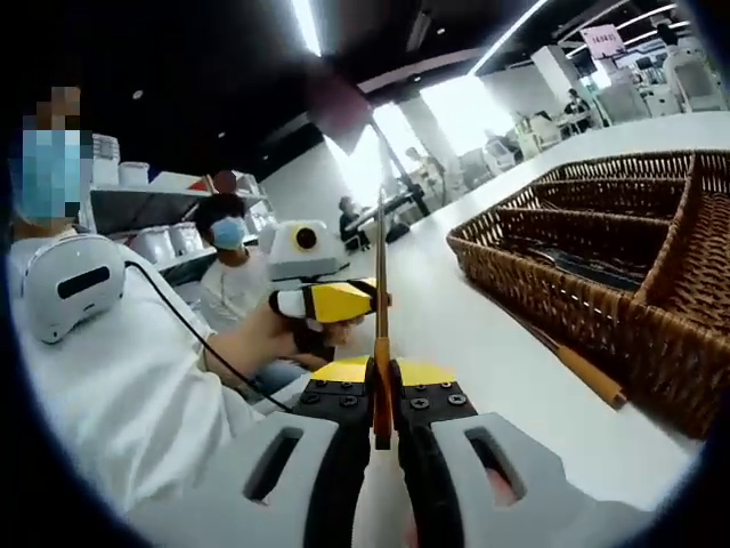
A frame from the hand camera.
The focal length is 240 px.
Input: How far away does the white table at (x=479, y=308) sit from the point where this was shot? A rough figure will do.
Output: Looks like 21 centimetres.
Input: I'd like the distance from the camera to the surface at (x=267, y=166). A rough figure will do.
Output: Roughly 404 centimetres from the viewpoint.
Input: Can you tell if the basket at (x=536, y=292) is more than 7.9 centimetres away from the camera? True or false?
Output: True.
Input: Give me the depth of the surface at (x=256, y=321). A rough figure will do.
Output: 28 centimetres or so.
